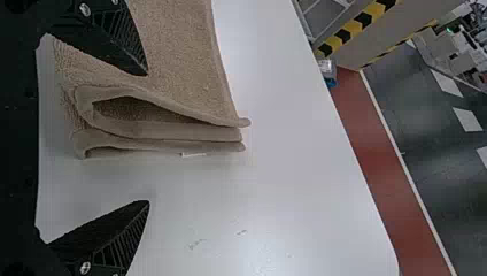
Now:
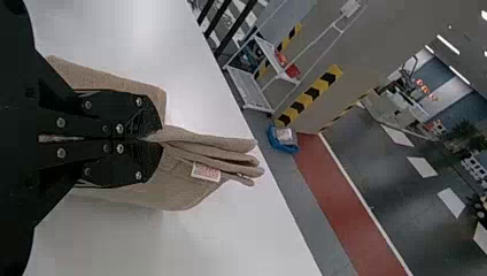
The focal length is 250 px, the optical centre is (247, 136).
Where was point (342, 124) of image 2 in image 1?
[387, 65]
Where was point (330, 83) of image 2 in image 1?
[386, 8]
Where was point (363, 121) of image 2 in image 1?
[411, 63]
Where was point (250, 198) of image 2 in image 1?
[303, 100]
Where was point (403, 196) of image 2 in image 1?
[439, 146]
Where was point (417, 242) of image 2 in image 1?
[443, 192]
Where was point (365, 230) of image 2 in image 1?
[392, 174]
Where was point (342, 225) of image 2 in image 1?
[370, 166]
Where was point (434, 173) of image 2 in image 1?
[479, 128]
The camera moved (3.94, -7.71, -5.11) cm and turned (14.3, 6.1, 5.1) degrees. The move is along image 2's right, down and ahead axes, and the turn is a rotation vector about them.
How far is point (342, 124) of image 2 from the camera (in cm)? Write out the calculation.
In image 1: (387, 65)
Lens distortion: small
Corrected for the turn = (387, 65) rotated by (-14.3, -6.1, -5.1) degrees = (345, 121)
Disparity in x = 345 - 342 = 3 px, too small to triangulate
Depth by eye ~ 419.4 cm
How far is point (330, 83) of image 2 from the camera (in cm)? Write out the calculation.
In image 1: (386, 8)
Lens distortion: small
Corrected for the turn = (386, 8) rotated by (-14.3, -6.1, -5.1) degrees = (335, 74)
Disparity in y = 74 - 83 = -9 px, too small to triangulate
Depth by eye ~ 220.6 cm
